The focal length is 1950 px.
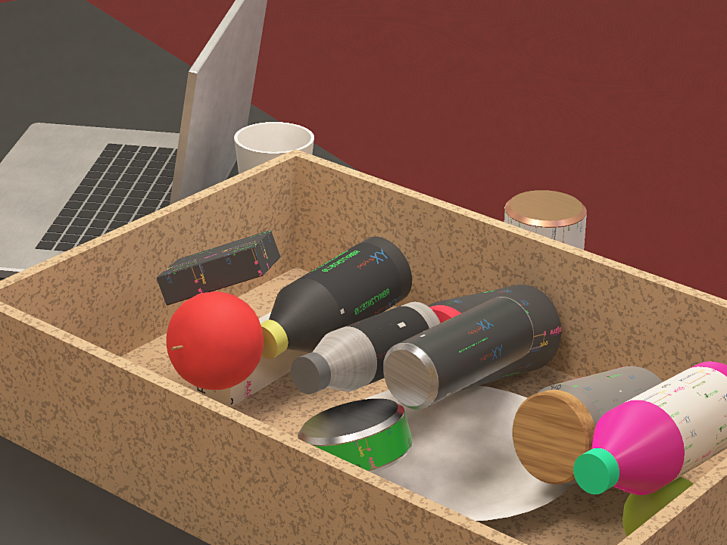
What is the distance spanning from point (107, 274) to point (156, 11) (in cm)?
304.4

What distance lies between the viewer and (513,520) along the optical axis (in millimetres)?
1501

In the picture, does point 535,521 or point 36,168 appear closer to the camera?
point 535,521

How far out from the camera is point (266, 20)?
180.91 inches

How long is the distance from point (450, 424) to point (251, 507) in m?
0.25

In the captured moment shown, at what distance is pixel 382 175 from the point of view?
380.4 cm

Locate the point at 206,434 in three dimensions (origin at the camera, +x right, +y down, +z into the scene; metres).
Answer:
(-0.115, 0.119, 1.428)

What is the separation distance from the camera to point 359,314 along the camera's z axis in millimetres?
1667

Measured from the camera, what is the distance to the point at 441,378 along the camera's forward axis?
1.46 m

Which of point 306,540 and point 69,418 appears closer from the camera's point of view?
point 306,540

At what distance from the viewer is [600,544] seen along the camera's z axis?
1474 millimetres

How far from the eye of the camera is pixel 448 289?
1.76m

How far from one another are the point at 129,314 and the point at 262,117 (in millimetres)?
564

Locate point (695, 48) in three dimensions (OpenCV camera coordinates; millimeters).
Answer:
(763, -516, 4475)

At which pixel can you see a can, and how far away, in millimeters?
(361, 433), 1464 millimeters

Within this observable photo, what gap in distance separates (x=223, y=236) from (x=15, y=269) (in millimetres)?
216

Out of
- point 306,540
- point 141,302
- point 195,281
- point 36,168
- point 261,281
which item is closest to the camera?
point 306,540

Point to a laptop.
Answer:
(129, 166)

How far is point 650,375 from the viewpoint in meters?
1.53
